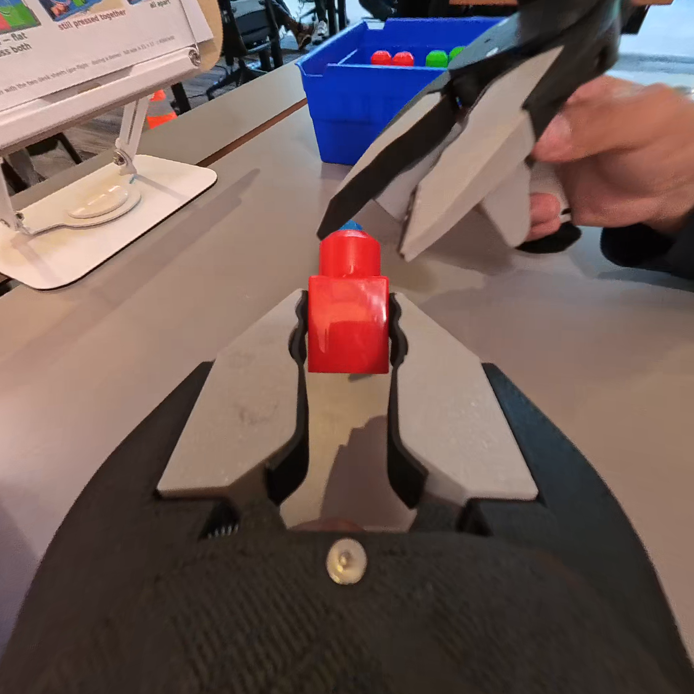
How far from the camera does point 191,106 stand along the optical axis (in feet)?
8.821

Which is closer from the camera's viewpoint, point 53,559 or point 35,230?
point 53,559

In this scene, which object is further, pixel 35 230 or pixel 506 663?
pixel 35 230

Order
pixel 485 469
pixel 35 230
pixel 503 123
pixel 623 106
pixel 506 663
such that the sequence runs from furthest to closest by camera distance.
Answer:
pixel 35 230 → pixel 623 106 → pixel 503 123 → pixel 485 469 → pixel 506 663

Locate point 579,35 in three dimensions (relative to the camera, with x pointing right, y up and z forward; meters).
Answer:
(0.088, 0.118, 0.119)

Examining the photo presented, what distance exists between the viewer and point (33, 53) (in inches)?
8.35

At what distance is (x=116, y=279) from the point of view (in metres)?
0.299

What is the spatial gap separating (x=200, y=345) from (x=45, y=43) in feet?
0.740

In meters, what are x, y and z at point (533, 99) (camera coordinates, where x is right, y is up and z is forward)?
(0.065, 0.086, 0.111)

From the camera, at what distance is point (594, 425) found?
0.196 m

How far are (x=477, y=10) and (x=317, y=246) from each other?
1991mm

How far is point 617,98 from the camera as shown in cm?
14.4

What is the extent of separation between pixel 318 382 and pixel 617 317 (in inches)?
8.50

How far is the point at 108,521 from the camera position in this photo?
0.061 m

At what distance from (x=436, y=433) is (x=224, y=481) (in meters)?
0.044

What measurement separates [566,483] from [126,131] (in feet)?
1.605

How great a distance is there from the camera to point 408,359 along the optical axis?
0.095 meters

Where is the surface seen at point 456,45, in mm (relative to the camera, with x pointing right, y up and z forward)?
(143, 394, 413)

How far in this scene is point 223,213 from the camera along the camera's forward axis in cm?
35.2

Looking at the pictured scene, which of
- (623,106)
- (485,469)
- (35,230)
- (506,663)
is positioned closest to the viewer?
(506,663)

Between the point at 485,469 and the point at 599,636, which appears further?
the point at 485,469

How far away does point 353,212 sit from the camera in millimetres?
174

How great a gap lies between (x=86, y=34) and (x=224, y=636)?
0.366 m
